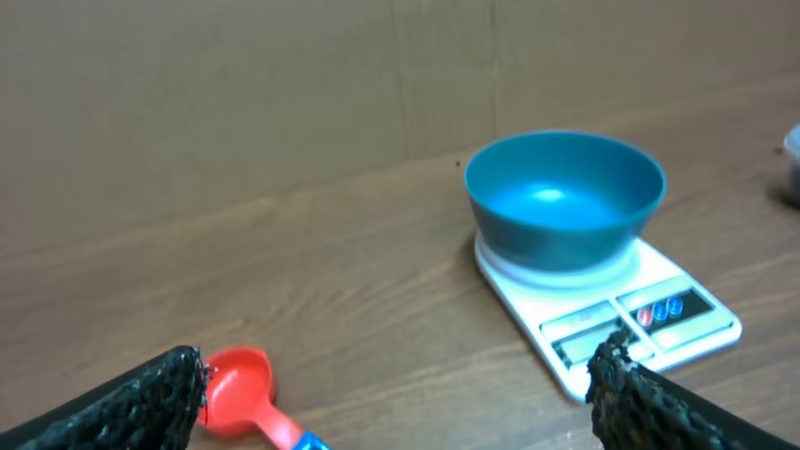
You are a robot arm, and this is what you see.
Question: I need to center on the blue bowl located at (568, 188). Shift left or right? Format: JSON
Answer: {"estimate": "right"}

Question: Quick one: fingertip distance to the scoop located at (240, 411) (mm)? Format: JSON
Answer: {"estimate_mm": 272}

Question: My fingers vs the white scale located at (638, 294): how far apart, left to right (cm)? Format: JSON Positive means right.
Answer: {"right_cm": 20.2}

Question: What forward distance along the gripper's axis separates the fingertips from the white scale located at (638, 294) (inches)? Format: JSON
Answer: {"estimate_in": 8.4}

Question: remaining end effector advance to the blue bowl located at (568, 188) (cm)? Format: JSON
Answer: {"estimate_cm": 33.6}

